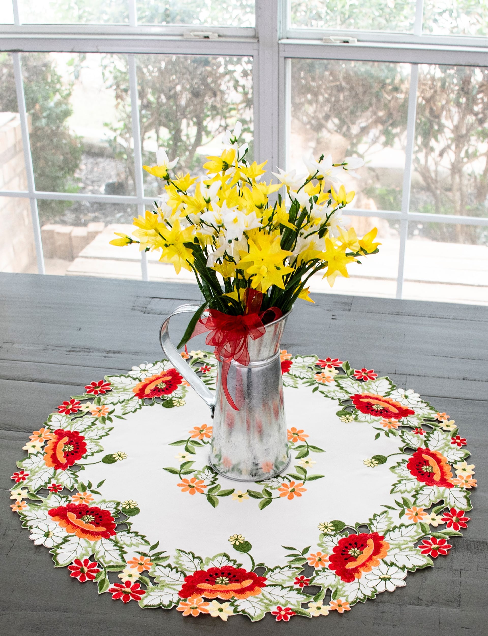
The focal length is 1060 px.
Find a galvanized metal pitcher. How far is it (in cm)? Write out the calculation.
Position in the image: (254, 401)
Edge pixels: (195, 305), (263, 479)
Span in the image = √((263 − 195)² + (479 − 305)²) = 187 px
Actual span ≈ 23.5 cm
Depth = focal length × actual span / span in the image = 1060 × 23.5 / 187 = 133.2 cm
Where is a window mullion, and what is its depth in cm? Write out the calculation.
Position in the image: (408, 179)
Edge pixels: (398, 297), (415, 64)
Span in the image = √((415 − 398)² + (297 − 64)²) = 234 px
Actual span ≈ 58.8 cm
Depth = focal length × actual span / span in the image = 1060 × 58.8 / 234 = 266.4 cm
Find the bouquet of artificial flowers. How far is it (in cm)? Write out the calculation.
Position in the image: (251, 236)
Edge pixels: (112, 243), (375, 228)
Span in the image = √((375 − 112)² + (243 − 228)²) = 263 px
Actual span ≈ 31.0 cm
Depth = focal length × actual span / span in the image = 1060 × 31.0 / 263 = 124.9 cm
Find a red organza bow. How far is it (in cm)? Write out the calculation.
Position in the image: (236, 333)
Edge pixels: (222, 387), (259, 291)
Span in the image = √((259 − 222)² + (387 − 291)²) = 103 px
Actual span ≈ 12.3 cm
Depth = focal length × actual span / span in the image = 1060 × 12.3 / 103 = 126.6 cm
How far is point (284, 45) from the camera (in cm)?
258.7
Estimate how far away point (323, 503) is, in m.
1.321
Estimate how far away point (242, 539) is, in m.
1.267
